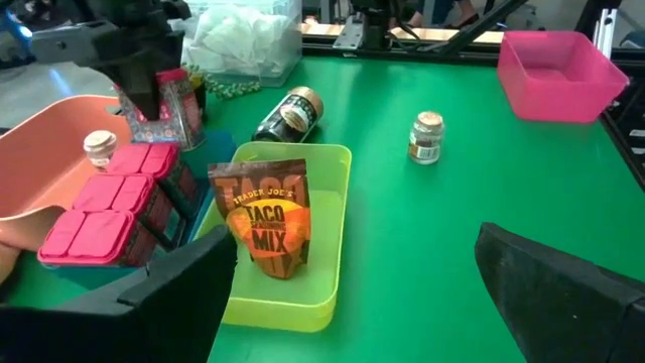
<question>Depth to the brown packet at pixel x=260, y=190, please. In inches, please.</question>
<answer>10.3 inches.</answer>
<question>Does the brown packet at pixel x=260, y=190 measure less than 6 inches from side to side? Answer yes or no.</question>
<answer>Yes.</answer>
